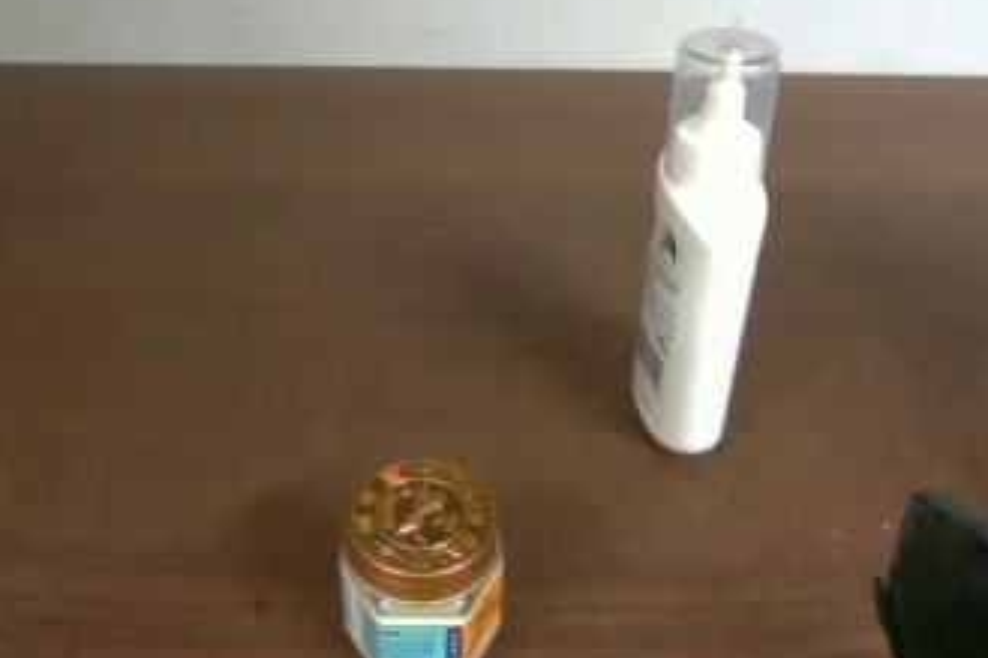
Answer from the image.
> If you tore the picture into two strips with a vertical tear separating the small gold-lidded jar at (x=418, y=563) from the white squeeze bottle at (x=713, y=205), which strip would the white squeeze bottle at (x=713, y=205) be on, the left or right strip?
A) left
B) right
B
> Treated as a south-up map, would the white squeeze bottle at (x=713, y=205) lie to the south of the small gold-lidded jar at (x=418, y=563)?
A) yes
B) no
A
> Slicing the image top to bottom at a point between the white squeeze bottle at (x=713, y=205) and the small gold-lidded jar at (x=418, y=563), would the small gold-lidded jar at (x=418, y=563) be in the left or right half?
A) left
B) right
A
